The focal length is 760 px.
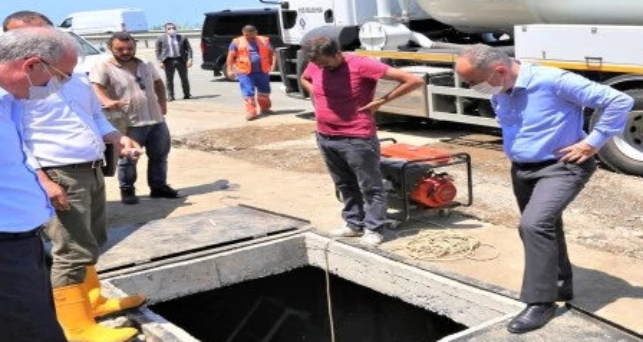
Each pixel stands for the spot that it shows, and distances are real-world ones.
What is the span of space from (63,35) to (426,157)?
3.79 m

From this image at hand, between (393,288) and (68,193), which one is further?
(393,288)

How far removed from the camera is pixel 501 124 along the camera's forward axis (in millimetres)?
3965

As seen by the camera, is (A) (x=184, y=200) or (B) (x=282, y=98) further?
(B) (x=282, y=98)

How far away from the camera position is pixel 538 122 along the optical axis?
12.4ft

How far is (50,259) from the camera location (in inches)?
179

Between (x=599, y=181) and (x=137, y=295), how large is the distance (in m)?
4.64

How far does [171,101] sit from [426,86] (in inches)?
310

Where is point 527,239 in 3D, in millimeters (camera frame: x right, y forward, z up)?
(1012, 3684, -335)

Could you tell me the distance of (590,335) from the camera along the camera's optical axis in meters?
3.53

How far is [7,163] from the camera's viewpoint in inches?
98.5

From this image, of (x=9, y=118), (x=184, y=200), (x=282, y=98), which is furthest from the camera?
(x=282, y=98)

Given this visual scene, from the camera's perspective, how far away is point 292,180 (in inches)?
314

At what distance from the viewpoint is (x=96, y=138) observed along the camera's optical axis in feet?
13.1

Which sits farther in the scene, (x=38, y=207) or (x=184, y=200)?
(x=184, y=200)

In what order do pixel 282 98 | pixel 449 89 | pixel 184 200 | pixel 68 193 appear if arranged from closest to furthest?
pixel 68 193, pixel 184 200, pixel 449 89, pixel 282 98

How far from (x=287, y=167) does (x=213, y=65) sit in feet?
41.1

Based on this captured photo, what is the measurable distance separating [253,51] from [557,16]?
562 centimetres

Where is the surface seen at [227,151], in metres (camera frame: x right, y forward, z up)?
(-1.25, 10.07, 0.26)

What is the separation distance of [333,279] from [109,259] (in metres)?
1.58

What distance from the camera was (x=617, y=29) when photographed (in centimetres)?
703

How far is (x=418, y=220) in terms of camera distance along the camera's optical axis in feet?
20.1

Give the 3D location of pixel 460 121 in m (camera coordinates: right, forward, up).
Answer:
(1.67, 9.05, 0.60)
